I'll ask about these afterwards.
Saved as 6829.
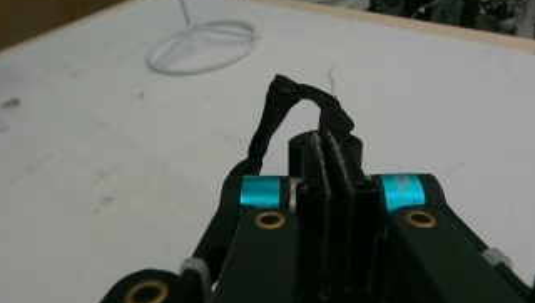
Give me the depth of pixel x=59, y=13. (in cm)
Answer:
Close to 180.5 centimeters.
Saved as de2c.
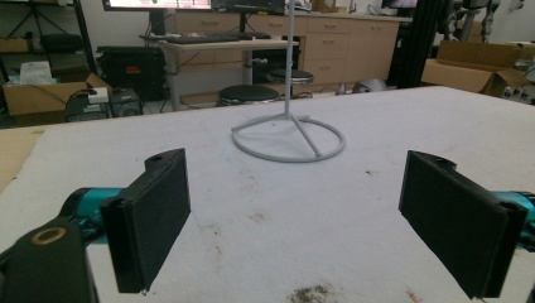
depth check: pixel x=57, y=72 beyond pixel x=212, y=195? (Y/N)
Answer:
Y.
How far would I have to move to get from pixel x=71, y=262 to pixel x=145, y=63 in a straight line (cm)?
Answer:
Around 271.3 centimeters, point to point.
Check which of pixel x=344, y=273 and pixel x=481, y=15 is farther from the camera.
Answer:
I'd go with pixel x=481, y=15.
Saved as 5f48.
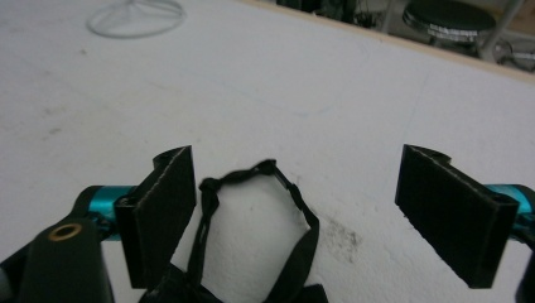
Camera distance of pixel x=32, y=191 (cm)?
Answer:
Pixel x=32, y=191 sits about 19.6 centimeters away.
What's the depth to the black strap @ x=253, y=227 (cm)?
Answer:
Roughly 18.2 centimeters.
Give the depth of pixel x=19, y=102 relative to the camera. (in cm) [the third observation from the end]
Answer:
Roughly 41.0 centimeters.
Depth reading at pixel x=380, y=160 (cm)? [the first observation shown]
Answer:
25.1 centimeters.
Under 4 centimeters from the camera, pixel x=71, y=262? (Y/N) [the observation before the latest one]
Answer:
N.
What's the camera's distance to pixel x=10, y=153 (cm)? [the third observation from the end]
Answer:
Roughly 33.6 centimeters from the viewpoint.
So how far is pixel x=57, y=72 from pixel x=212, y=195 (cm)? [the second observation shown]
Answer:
271.3 centimeters
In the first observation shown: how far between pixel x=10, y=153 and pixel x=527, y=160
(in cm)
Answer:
41.5 centimeters or so.
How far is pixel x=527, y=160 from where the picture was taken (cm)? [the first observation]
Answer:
Approximately 22.9 centimeters.
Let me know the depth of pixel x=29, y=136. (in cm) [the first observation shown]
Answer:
Approximately 35.3 centimeters.
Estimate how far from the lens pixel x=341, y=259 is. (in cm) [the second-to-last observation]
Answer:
Roughly 17.5 centimeters.
